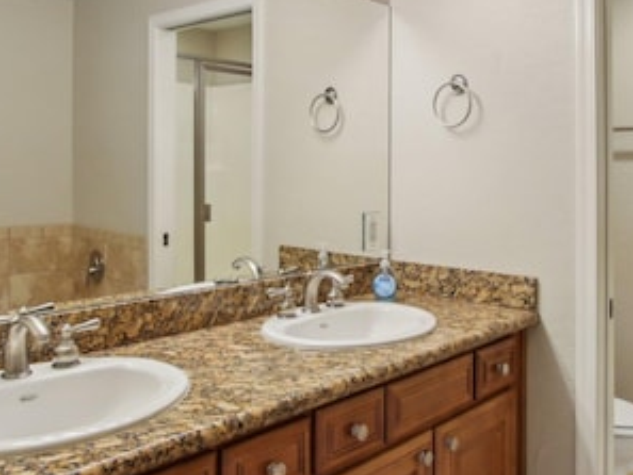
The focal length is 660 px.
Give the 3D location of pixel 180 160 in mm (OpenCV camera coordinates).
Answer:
(-386, -224, 1892)

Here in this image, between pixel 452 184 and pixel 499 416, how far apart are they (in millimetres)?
738

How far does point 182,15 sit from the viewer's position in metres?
1.81

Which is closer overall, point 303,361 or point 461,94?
point 303,361

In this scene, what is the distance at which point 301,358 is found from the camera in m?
1.56

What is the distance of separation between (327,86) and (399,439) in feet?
3.96

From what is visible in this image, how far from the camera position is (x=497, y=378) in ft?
6.26

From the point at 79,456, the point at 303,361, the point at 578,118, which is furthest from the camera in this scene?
the point at 578,118

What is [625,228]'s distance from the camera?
2.86 metres

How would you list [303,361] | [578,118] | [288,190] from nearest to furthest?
[303,361] → [578,118] → [288,190]

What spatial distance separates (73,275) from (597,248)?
1.40 m

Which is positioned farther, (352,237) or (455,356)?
(352,237)

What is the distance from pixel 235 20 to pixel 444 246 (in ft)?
3.29

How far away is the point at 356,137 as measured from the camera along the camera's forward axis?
7.54ft

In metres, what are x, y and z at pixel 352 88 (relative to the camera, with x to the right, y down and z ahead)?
(0.13, -0.53, 2.29)

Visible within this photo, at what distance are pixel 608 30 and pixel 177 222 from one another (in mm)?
1356

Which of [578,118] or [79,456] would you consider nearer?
[79,456]

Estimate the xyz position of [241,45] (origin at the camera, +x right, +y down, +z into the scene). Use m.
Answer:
(-0.23, -0.59, 1.98)

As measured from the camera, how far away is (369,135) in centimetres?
232

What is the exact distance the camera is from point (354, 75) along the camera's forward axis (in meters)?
2.28

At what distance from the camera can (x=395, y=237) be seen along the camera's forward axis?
2.37 m

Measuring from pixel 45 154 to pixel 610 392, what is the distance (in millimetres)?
1694

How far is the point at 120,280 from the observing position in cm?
172
